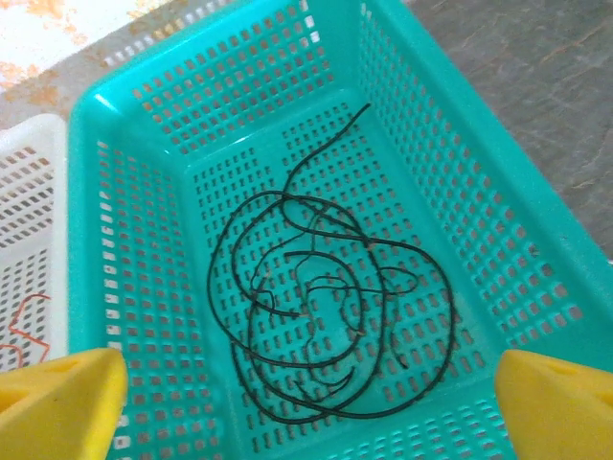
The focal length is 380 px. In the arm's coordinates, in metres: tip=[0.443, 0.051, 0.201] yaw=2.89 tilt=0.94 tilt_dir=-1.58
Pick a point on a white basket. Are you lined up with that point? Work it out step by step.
White basket: at (33, 148)
Going straight down, the gripper lands at: (397, 391)
Gap right in the picture ≈ -0.282 m
Gap up in the picture ≈ 0.195 m
Picture right, in the arm's axes = (cos(yaw), sin(yaw)) = (cos(2.89), sin(2.89)) = (-0.969, 0.249)
Picture up, in the arm's axes = (-sin(yaw), cos(yaw)) = (-0.249, -0.969)
Move = gap right * picture right + gap up * picture up = -0.282 * (-0.969, 0.249) + 0.195 * (-0.249, -0.969) = (0.225, -0.259) m
Target = tip + move = (0.443, 0.051) + (0.225, -0.259) = (0.668, -0.208) m
Length of the move = sqrt(0.225^2 + (-0.259)^2) = 0.343 m
Lined up (within 0.02 m)? 0.343 >= 0.02, so no
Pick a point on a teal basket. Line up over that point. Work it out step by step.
Teal basket: at (203, 124)
Going straight down, the gripper lands at: (397, 391)
Gap right in the picture ≈ -0.152 m
Gap up in the picture ≈ 0.231 m
Picture right, in the arm's axes = (cos(yaw), sin(yaw)) = (cos(2.89), sin(2.89)) = (-0.969, 0.249)
Picture up, in the arm's axes = (-sin(yaw), cos(yaw)) = (-0.249, -0.969)
Move = gap right * picture right + gap up * picture up = -0.152 * (-0.969, 0.249) + 0.231 * (-0.249, -0.969) = (0.090, -0.262) m
Target = tip + move = (0.443, 0.051) + (0.090, -0.262) = (0.533, -0.211) m
Length of the move = sqrt(0.090^2 + (-0.262)^2) = 0.277 m
Lined up before the move (within 0.02 m)? 0.277 >= 0.02, so no
